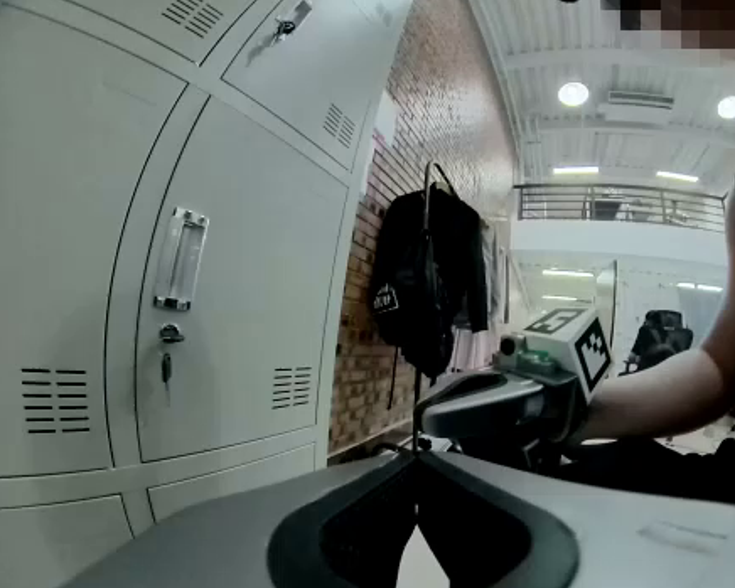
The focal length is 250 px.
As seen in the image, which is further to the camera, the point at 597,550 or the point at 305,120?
the point at 305,120

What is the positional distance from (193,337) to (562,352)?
37.2cm

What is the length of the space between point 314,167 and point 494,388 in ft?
1.343

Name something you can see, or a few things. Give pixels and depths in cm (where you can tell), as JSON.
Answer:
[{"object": "railed gallery", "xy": [622, 206]}, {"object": "black jacket", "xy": [427, 285], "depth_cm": 99.1}]

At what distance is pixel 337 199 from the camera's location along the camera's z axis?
45.1cm

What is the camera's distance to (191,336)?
10.75 inches

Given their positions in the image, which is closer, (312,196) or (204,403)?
(204,403)

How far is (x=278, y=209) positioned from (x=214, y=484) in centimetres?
37.3

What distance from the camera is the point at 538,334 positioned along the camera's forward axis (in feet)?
0.618

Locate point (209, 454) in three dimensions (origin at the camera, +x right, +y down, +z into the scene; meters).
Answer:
(-0.205, 0.186, 0.265)

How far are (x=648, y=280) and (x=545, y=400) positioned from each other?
3827mm

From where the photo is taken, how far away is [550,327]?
0.613 ft

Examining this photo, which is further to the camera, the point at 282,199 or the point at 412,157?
the point at 412,157

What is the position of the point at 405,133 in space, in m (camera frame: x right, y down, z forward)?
(0.180, -0.927, 1.372)

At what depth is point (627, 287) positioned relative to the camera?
218.0 centimetres

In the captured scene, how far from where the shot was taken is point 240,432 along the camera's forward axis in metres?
0.302

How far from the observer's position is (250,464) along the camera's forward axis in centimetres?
30.3

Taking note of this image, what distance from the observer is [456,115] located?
1.852m
